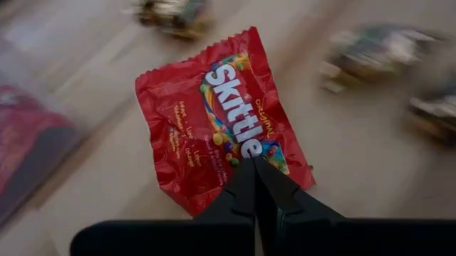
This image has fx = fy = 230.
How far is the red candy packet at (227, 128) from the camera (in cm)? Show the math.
Real size ≈ 5.9 cm
Endpoints: (153, 157), (282, 107)
Size in pixels = √((282 - 153)² + (157 - 107)²) = 138 px
Depth = focal length × real size / size in pixels = 230 × 5.9 / 138 = 9.8 cm
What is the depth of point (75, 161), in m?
0.118
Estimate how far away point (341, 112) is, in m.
0.095
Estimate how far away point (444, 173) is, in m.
0.080
